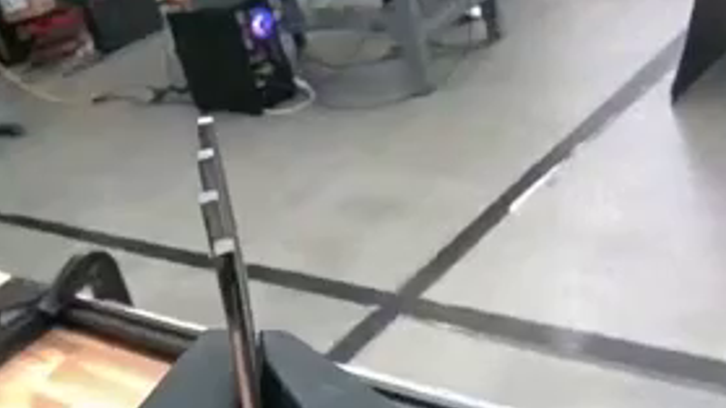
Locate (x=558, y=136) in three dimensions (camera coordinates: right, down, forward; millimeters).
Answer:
(590, -208, 2850)

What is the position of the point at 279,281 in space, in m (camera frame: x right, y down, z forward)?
(-0.236, 0.218, 2.372)

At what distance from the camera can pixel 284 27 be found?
3787 millimetres

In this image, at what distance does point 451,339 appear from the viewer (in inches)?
78.11

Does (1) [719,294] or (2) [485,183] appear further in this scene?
(2) [485,183]

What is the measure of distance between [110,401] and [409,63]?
9.829ft

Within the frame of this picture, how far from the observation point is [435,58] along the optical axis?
3813 mm

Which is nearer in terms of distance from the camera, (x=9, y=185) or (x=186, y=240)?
(x=186, y=240)

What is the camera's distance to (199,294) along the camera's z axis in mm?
2385

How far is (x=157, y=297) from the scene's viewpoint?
2.421 meters

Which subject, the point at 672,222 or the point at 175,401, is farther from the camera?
the point at 672,222

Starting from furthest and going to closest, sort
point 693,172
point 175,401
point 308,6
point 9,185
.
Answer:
point 308,6, point 9,185, point 693,172, point 175,401

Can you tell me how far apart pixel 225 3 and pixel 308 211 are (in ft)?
4.211

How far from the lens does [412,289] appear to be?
2.204 meters

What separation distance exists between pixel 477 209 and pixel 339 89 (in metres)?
1.374

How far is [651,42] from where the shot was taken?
3.391 meters

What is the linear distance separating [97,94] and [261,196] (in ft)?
7.002

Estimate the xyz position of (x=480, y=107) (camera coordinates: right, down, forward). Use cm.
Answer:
(39.9, -34.1, 320.6)

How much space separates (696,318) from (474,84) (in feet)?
5.608

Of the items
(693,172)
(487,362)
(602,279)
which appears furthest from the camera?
(693,172)

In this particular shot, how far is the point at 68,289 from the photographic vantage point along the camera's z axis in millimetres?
621

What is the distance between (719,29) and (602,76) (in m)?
0.374

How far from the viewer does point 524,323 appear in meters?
1.983
